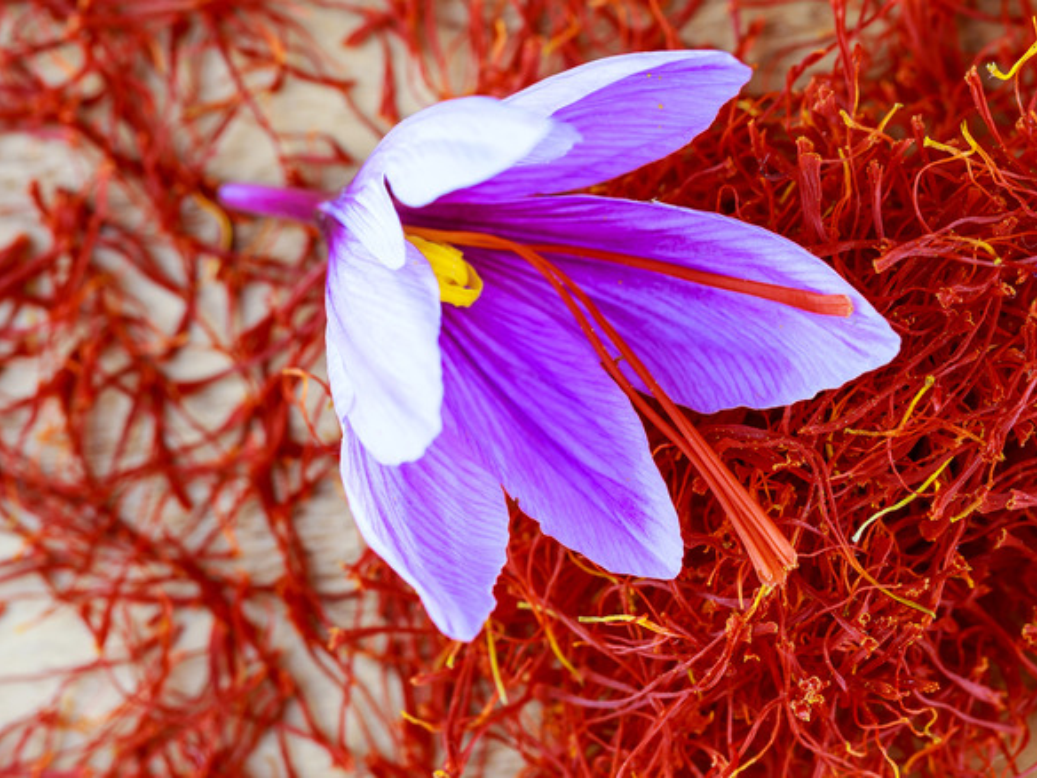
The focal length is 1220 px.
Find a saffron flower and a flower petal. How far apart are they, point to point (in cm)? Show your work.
Saffron flower: at (551, 324), depth ≈ 8.1 cm
Flower petal: at (689, 313), depth ≈ 7.8 cm
Gap in the image plane ≈ 0.9 cm
Depth gap = 8.1 − 7.8 = 0.3 cm
Distance = √(gap in the image plane² + depth gap²) = √(0.9² + 0.3²) = 0.9 cm
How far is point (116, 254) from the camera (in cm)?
10.6
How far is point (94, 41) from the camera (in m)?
0.106
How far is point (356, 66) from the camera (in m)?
0.104
